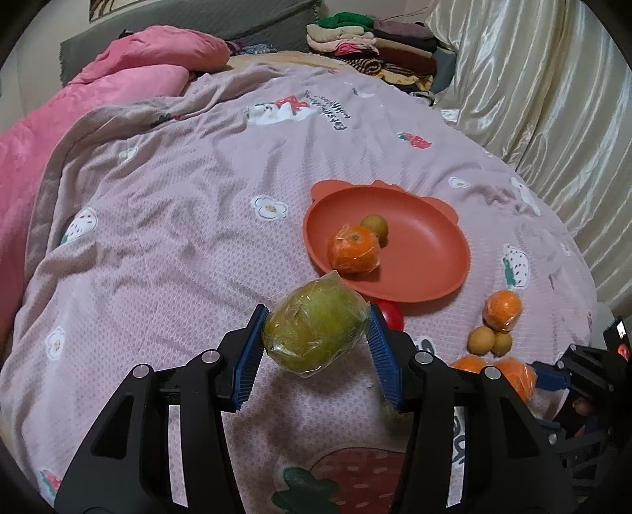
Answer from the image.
For the orange plate at (427,245) versus the plastic-wrapped green fruit at (316,326), the deeper object is the orange plate.
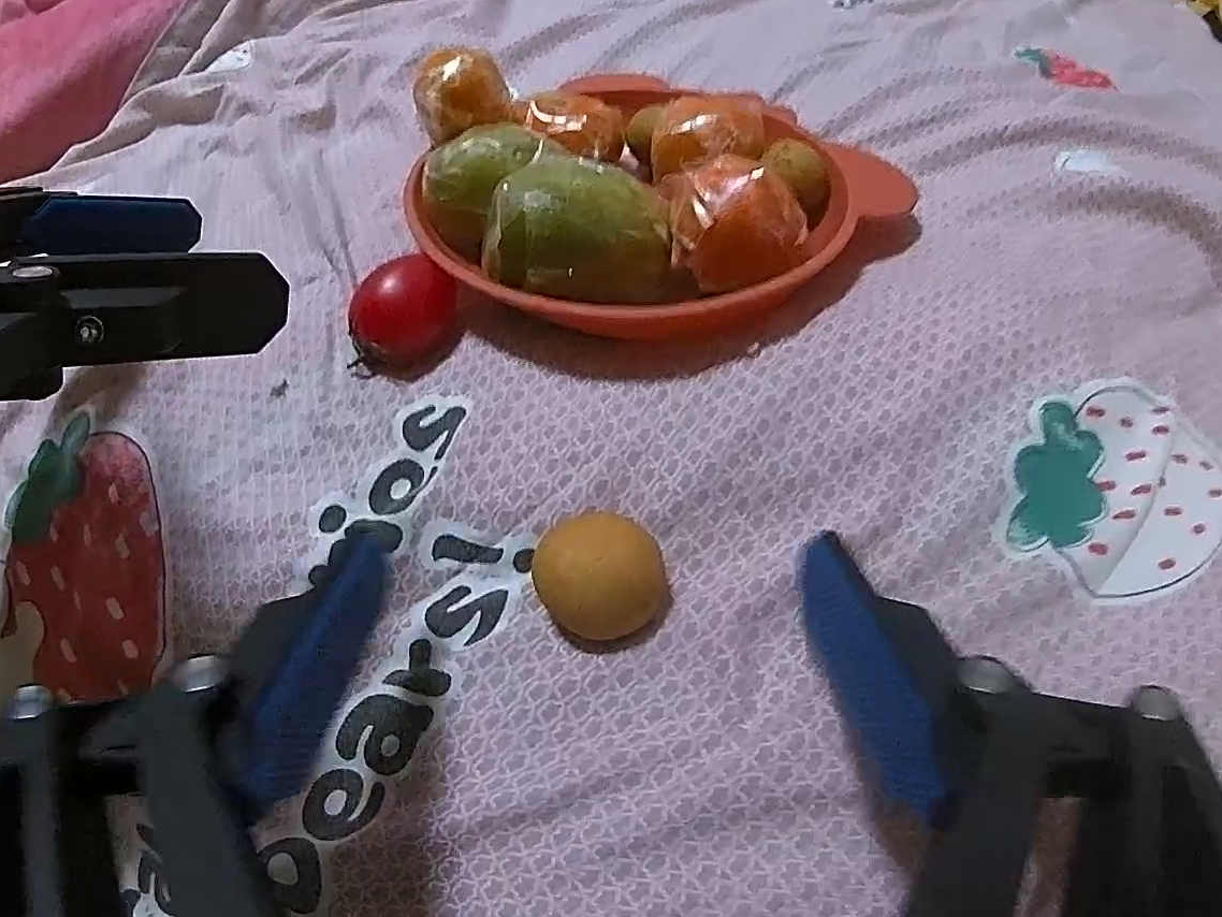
For the orange-red bowl at (820,255) versus the small yellow-orange fruit at (601,575), the deeper object is the orange-red bowl.
